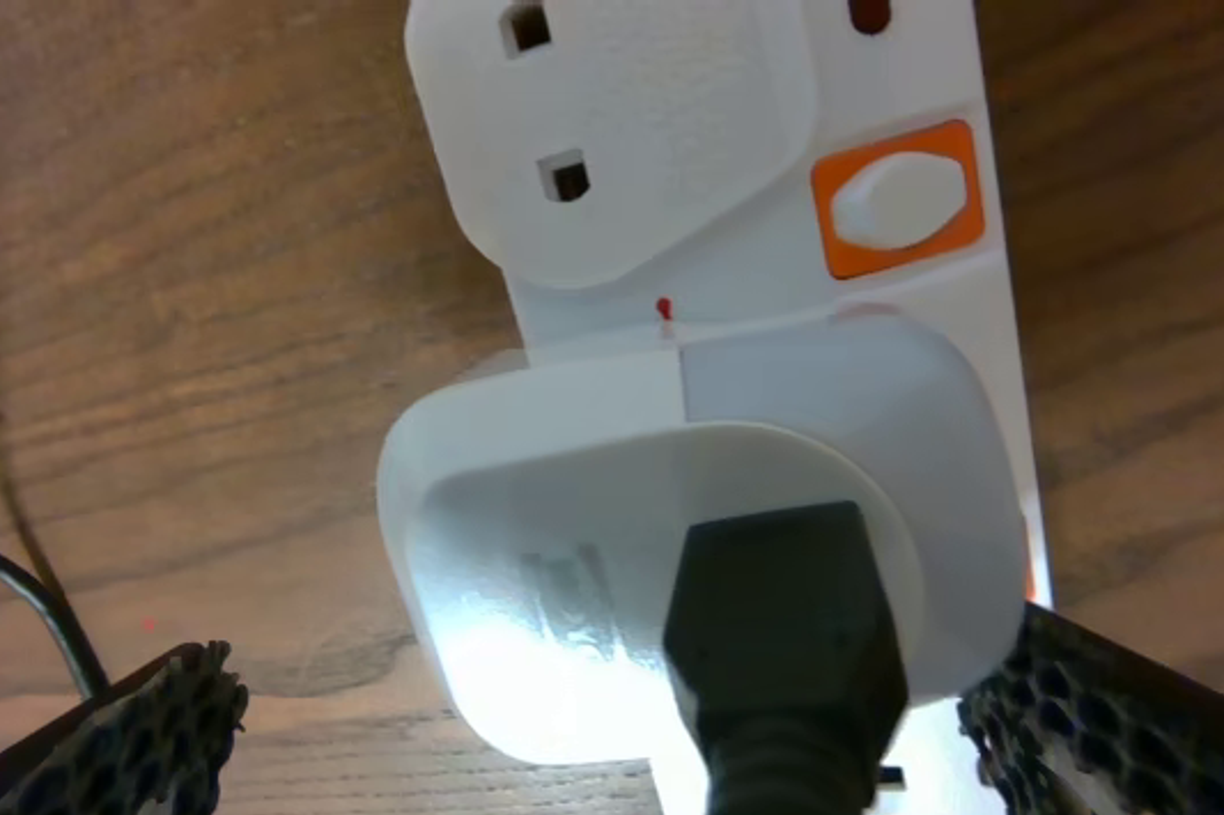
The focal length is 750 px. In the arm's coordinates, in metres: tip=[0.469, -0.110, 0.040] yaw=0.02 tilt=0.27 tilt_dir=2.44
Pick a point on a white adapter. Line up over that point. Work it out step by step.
White adapter: at (600, 552)
Spot straight below the gripper: (567, 683)
Offset right in the picture ≈ 0.005 m
Offset up in the picture ≈ 0.024 m
Picture right, in the arm's axes = (cos(yaw), sin(yaw)) = (cos(0.02), sin(0.02)) = (1.000, 0.020)
Picture up, in the arm's axes = (-sin(yaw), cos(yaw)) = (-0.020, 1.000)
Move = offset right · picture right + offset up · picture up = 0.005 · (1.000, 0.020) + 0.024 · (-0.020, 1.000) = (0.005, 0.024) m
Target = tip + move = (0.469, -0.110) + (0.005, 0.024) = (0.474, -0.086) m
Distance to move = √(0.005² + 0.024²) = 0.025 m
Lined up before the move (within 0.02 m)? 0.025 ≥ 0.02, so no
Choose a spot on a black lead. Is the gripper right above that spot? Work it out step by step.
Black lead: at (772, 632)
Spot straight below the gripper: (567, 683)
Offset right in the picture ≈ 0.022 m
Offset up in the picture ≈ 0.029 m
Picture right, in the arm's axes = (cos(yaw), sin(yaw)) = (cos(0.02), sin(0.02)) = (1.000, 0.020)
Picture up, in the arm's axes = (-sin(yaw), cos(yaw)) = (-0.020, 1.000)
Move = offset right · picture right + offset up · picture up = 0.022 · (1.000, 0.020) + 0.029 · (-0.020, 1.000) = (0.021, 0.029) m
Target = tip + move = (0.469, -0.110) + (0.021, 0.029) = (0.490, -0.081) m
Distance to move = √(0.021² + 0.029²) = 0.036 m
Lined up (within 0.02 m)? 0.036 ≥ 0.02, so no
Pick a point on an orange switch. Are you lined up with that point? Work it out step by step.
Orange switch: at (899, 196)
Spot straight below the gripper: (567, 683)
Offset right in the picture ≈ 0.037 m
Offset up in the picture ≈ 0.060 m
Picture right, in the arm's axes = (cos(yaw), sin(yaw)) = (cos(0.02), sin(0.02)) = (1.000, 0.020)
Picture up, in the arm's axes = (-sin(yaw), cos(yaw)) = (-0.020, 1.000)
Move = offset right · picture right + offset up · picture up = 0.037 · (1.000, 0.020) + 0.060 · (-0.020, 1.000) = (0.036, 0.061) m
Target = tip + move = (0.469, -0.110) + (0.036, 0.061) = (0.505, -0.049) m
Distance to move = √(0.036² + 0.061²) = 0.071 m
Lined up (within 0.02 m)? 0.071 ≥ 0.02, so no
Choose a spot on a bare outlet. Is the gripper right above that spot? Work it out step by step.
Bare outlet: at (600, 138)
Spot straight below the gripper: (567, 683)
Offset right in the picture ≈ 0.000 m
Offset up in the picture ≈ 0.067 m
Picture right, in the arm's axes = (cos(yaw), sin(yaw)) = (cos(0.02), sin(0.02)) = (1.000, 0.020)
Picture up, in the arm's axes = (-sin(yaw), cos(yaw)) = (-0.020, 1.000)
Move = offset right · picture right + offset up · picture up = 0.000 · (1.000, 0.020) + 0.067 · (-0.020, 1.000) = (-0.001, 0.067) m
Target = tip + move = (0.469, -0.110) + (-0.001, 0.067) = (0.468, -0.043) m
Distance to move = √((-0.001)² + 0.067²) = 0.067 m
Lined up (within 0.02 m)? 0.067 ≥ 0.02, so no
